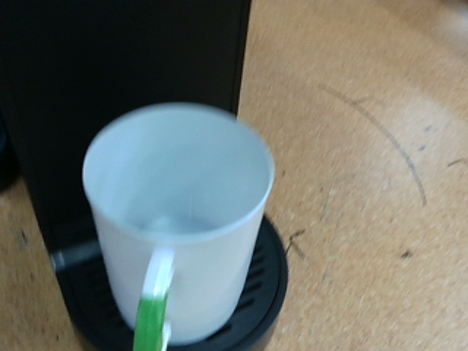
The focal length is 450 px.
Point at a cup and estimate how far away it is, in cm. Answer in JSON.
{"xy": [177, 174], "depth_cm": 22.3}
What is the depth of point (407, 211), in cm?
32.5
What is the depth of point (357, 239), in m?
0.302
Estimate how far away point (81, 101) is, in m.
0.206
